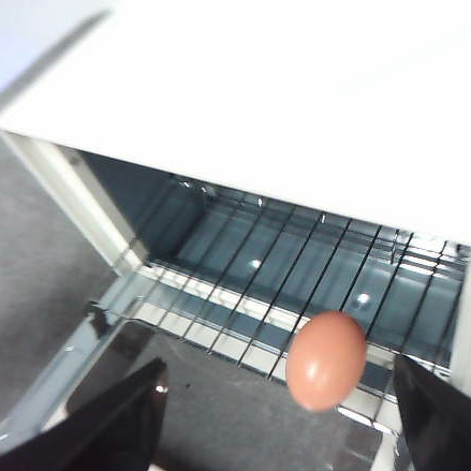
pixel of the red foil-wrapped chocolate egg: no red foil-wrapped chocolate egg in this image
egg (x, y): (x=325, y=359)
